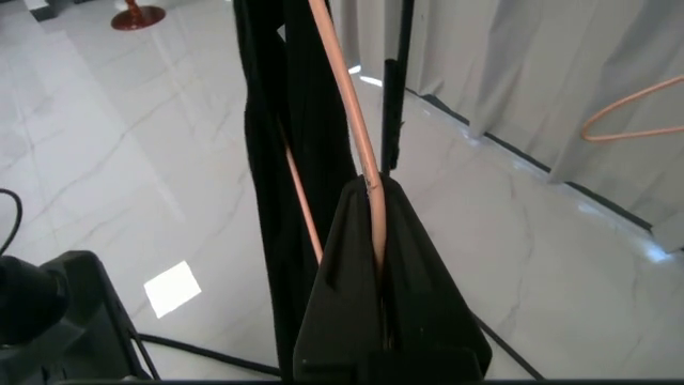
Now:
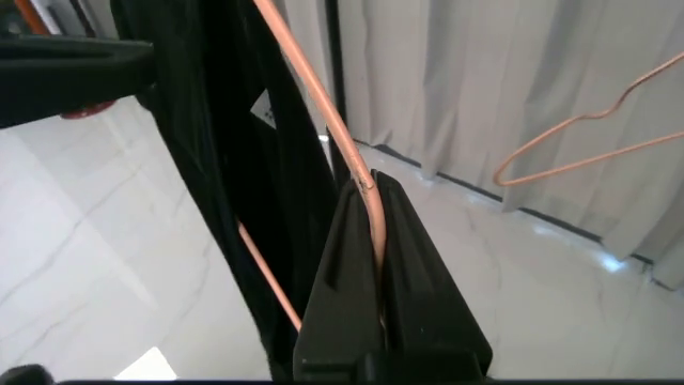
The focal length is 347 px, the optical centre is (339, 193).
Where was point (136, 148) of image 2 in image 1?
[181, 67]
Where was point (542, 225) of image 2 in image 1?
[588, 203]
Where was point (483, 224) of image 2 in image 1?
[524, 192]
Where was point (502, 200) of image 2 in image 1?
[550, 171]
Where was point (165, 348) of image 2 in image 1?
[194, 264]
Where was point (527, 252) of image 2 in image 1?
[565, 228]
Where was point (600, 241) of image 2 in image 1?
[649, 228]
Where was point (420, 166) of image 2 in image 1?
[468, 123]
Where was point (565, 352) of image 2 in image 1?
[585, 332]
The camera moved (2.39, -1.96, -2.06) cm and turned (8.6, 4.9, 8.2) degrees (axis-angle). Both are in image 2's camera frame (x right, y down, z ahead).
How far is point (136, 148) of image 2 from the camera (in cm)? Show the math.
Match in image 1: (181, 67)
Lens distortion: small
With the camera's turn undone = (181, 67) rotated by (-8.6, -4.9, -8.2) degrees = (137, 145)
Parallax in y = 145 − 148 = -3 px, too small to triangulate
Depth ≈ 208.7 cm
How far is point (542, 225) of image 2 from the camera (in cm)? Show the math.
Match in image 1: (588, 203)
Lens distortion: small
With the camera's turn undone = (588, 203) rotated by (-8.6, -4.9, -8.2) degrees = (550, 221)
Parallax in x = 550 − 542 = 8 px, too small to triangulate
Depth ≈ 139.5 cm
